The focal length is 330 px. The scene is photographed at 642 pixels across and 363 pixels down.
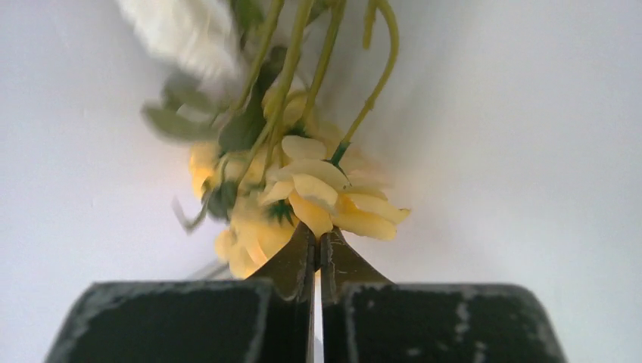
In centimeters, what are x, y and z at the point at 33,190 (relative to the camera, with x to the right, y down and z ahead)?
(-17.5, 0.5, 19.5)

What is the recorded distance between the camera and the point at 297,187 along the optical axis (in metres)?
0.124

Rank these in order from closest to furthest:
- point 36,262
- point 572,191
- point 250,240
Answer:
1. point 572,191
2. point 250,240
3. point 36,262

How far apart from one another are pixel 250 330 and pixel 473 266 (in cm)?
11.8

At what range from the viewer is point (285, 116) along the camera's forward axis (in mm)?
145

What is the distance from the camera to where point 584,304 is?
9.8 centimetres

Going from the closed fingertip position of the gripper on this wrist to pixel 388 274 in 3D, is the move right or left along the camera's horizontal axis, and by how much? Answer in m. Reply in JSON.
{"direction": "right", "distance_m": 0.038}

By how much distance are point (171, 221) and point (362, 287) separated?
1.055 feet

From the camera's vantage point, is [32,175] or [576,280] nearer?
[576,280]

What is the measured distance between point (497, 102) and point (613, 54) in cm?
2.6

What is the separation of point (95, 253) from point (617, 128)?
33.6 centimetres

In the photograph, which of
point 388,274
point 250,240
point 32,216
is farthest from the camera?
point 32,216

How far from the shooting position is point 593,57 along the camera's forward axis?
0.069 meters

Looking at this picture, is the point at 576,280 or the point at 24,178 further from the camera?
the point at 24,178

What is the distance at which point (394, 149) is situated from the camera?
128mm

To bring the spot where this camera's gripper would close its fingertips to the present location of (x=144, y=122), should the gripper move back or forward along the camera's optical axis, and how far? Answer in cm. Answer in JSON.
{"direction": "forward", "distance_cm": 6.3}

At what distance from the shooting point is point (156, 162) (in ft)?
0.804

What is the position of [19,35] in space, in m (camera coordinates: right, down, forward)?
(-0.130, -0.063, 0.139)

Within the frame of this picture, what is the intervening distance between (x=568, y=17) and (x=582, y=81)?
0.56 inches

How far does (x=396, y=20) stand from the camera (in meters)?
0.101

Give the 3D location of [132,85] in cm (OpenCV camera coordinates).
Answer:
(-11.1, -5.7, 18.8)

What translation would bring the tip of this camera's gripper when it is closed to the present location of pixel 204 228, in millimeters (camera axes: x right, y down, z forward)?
(-132, 34, 219)

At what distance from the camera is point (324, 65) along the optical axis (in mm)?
133

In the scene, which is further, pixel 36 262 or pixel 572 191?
pixel 36 262

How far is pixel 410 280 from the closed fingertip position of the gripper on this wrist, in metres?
0.059

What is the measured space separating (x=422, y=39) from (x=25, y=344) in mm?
417

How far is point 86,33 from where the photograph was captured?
0.154m
